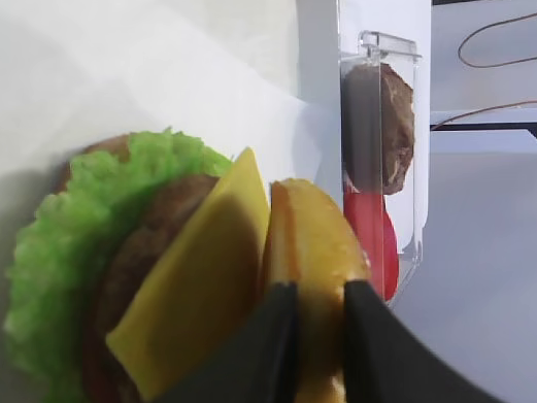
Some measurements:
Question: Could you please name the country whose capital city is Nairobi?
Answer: Kenya

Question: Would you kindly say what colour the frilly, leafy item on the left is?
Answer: Bright green

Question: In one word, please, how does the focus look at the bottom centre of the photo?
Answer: Blurry

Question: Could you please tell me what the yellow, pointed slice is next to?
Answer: It is next to a dark brown patty and a golden-brown piece that looks like a bun.

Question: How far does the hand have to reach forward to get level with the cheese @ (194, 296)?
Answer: around 0.7 inches

